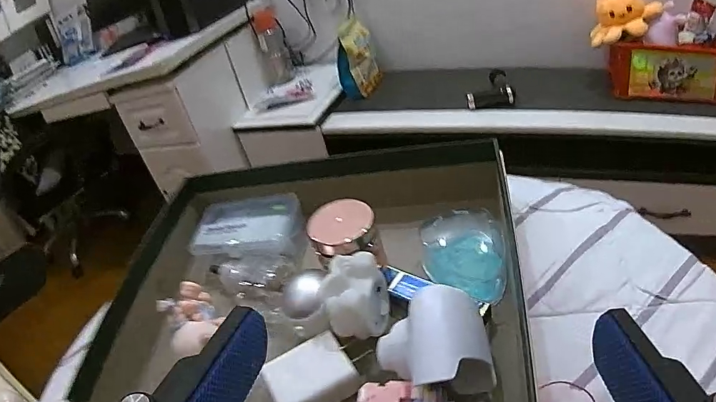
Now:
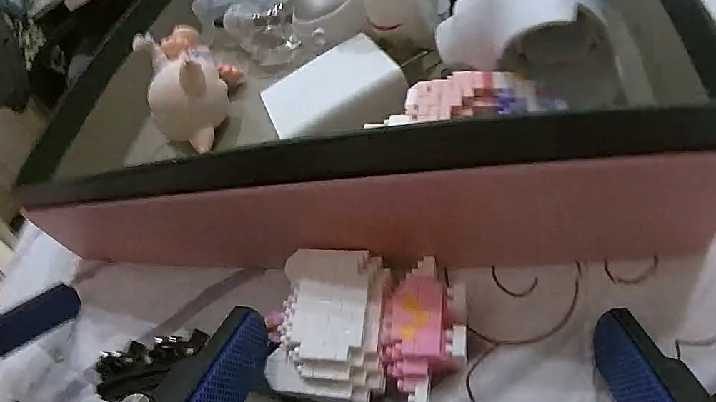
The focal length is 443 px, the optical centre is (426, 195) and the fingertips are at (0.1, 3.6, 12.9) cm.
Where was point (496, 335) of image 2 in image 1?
out of view
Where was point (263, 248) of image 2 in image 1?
out of view
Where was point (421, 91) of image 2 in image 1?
[367, 395]
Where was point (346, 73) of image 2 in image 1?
[318, 370]
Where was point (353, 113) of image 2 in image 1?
[324, 400]
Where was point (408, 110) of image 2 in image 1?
out of view
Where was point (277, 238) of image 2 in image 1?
out of view
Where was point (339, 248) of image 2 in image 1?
out of view
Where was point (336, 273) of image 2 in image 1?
out of view
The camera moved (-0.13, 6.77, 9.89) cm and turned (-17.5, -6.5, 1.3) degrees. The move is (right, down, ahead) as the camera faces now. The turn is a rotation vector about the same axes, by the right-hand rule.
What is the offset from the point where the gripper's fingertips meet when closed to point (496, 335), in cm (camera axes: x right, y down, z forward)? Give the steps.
Match in image 1: out of view, so can't triangulate
Depth by eye: about 11.5 cm
Right of the camera: about 1.9 cm
Down from the camera: about 3.8 cm
Offset = (right, down, depth) - fingertips = (1.9, 3.8, 11.5) - (0.1, 3.6, 12.9) = (1.8, 0.2, -1.4) cm
Is that point where the fingertips would close? yes
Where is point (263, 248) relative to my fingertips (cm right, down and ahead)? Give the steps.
Match in image 1: out of view, so can't triangulate
Depth by eye: about 13.1 cm
Right of the camera: about -5.1 cm
Down from the camera: about 1.7 cm
Offset = (right, down, depth) - fingertips = (-5.1, 1.7, 13.1) - (0.1, 3.6, 12.9) = (-5.2, -1.9, 0.2) cm
Is that point where the fingertips would close? no
